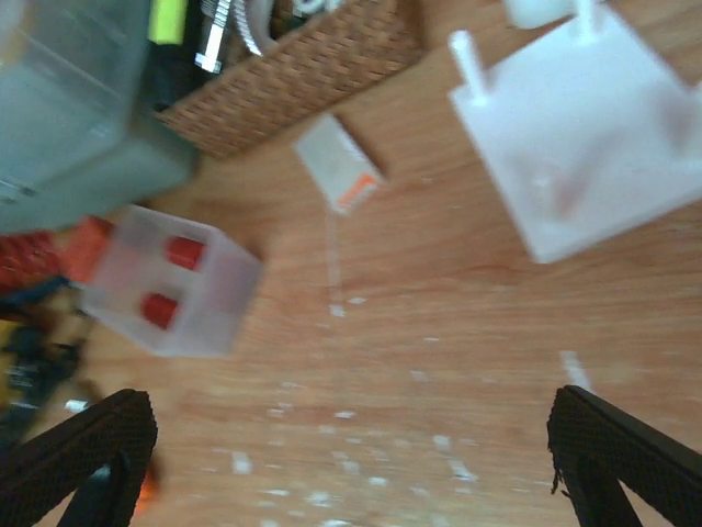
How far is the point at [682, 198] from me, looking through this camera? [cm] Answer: 24.1 centimeters.
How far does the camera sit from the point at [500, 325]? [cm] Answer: 27.6 centimeters.
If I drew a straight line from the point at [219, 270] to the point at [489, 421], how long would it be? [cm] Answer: 22.9 centimeters.
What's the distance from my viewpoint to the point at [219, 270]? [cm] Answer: 34.8 centimeters.
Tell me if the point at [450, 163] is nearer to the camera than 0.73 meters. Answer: Yes.
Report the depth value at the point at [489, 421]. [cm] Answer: 26.0 centimeters.
